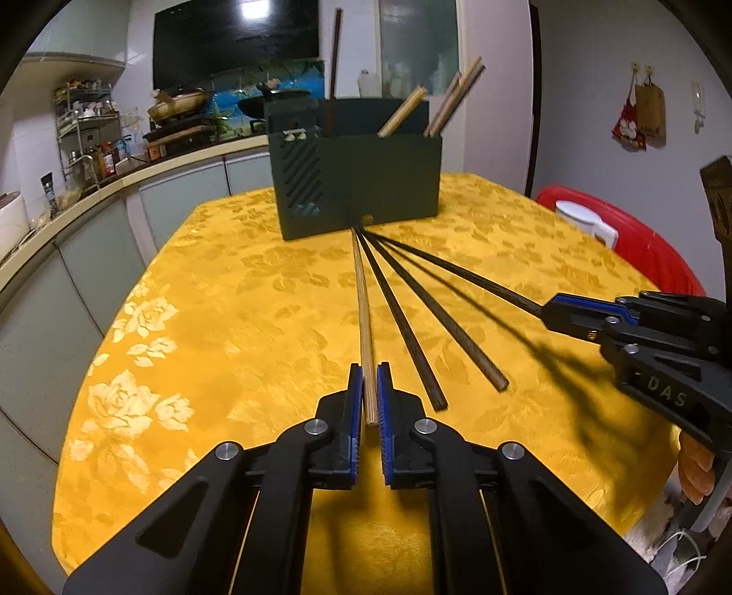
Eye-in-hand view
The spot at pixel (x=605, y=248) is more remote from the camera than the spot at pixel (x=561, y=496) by 27.2 cm.
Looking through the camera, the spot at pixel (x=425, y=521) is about 9.6 cm away.
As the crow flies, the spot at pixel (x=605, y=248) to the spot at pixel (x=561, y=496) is 44.5 cm.
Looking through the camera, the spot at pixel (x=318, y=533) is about 9.3 cm away.
